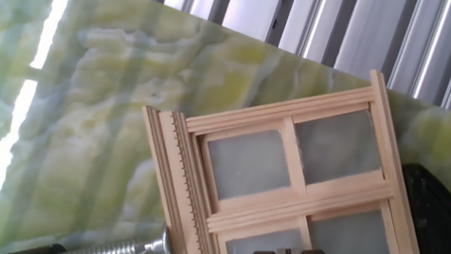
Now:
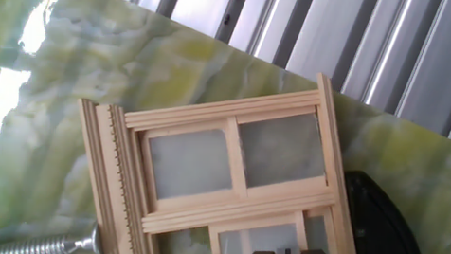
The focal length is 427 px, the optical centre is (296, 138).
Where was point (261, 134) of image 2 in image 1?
[315, 132]
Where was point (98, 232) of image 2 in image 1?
[167, 234]
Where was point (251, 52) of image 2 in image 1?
[300, 54]
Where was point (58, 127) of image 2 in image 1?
[118, 135]
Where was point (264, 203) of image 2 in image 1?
[324, 198]
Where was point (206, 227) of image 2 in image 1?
[268, 225]
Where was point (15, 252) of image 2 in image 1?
out of view
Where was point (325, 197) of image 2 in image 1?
[383, 190]
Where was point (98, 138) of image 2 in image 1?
[162, 144]
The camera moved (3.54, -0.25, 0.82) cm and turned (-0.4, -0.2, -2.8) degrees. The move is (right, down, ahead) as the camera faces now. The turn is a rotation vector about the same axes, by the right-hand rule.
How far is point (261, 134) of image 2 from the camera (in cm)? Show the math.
Same point in image 1: (315, 132)
Lens distortion: small
Without the rotation = (315, 132) rotated by (0.4, 0.2, 2.8) degrees = (317, 130)
Shift in x = 317 - 261 = 56 px
Pixels from centre = 317 - 296 = 21 px
Depth = (focal length × move right - pixels from centre × move ahead) / shift = (427 × 3.54 - 21 × 0.82) / 56 = (1511.58 - 17.22) / 56 = 1494.36 / 56 = 26.7 cm
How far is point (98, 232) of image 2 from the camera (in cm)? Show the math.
Same point in image 1: (167, 234)
Lens distortion: small
Without the rotation = (167, 234) rotated by (0.4, 0.2, 2.8) degrees = (164, 224)
Shift in x = 164 - 98 = 66 px
Pixels from centre = 164 - 296 = -132 px
Depth = (focal length × move right - pixels from centre × move ahead) / shift = (427 × 3.54 - (-132) × 0.82) / 66 = (1511.58 - (-108.24)) / 66 = 1619.82 / 66 = 24.5 cm
